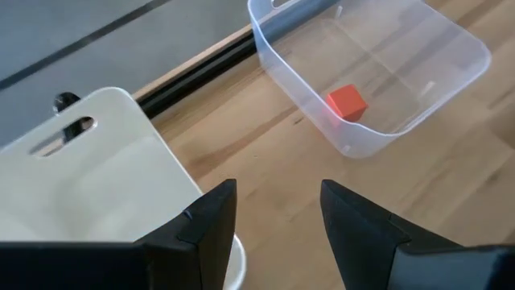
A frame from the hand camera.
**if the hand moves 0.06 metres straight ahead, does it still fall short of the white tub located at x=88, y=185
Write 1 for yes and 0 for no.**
1

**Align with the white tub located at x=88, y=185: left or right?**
Left!

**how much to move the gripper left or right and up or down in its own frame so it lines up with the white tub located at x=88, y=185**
0.189 metres left, then 0.074 metres down

